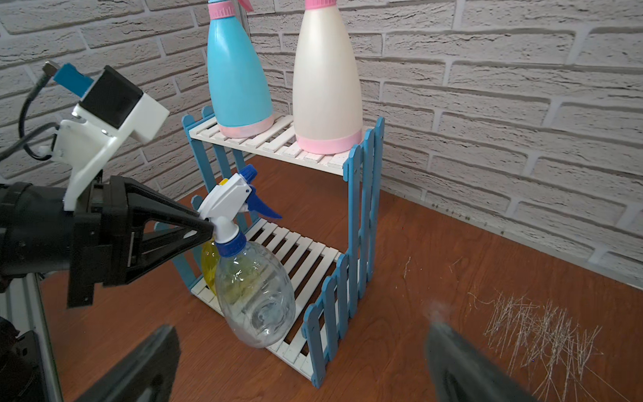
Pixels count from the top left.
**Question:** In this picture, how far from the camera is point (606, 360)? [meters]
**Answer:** That's 0.404 meters.

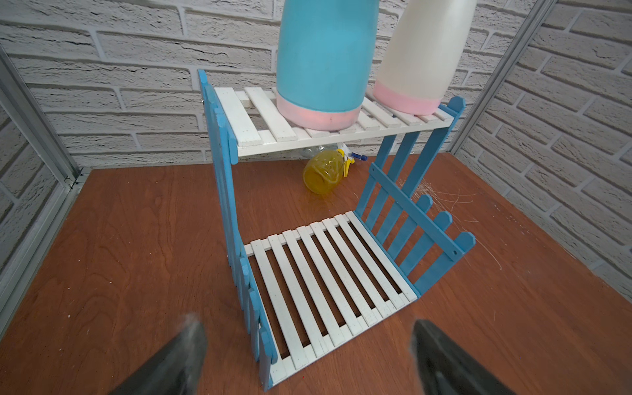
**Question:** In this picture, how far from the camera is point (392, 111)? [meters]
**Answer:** That's 0.263 meters.

